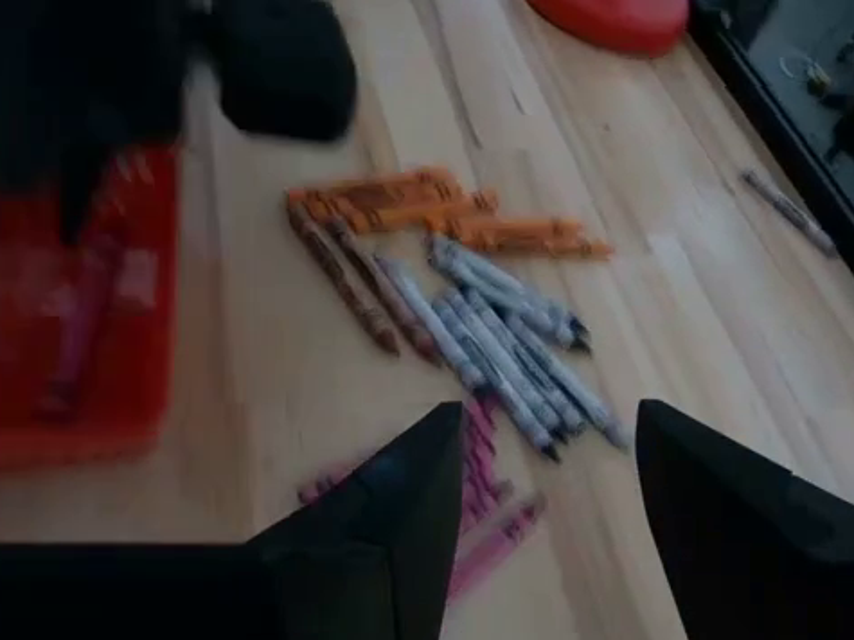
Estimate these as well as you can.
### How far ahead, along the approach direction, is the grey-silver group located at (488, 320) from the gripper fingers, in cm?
16.1 centimeters.

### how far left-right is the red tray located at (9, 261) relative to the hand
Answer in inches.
Left by 7.9 inches.

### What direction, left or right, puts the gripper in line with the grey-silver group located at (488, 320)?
Left.

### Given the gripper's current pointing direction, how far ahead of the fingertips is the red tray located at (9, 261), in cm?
12.2 centimeters.

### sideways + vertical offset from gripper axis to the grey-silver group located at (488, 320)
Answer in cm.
Left by 1.6 centimeters and down by 3.8 centimeters.

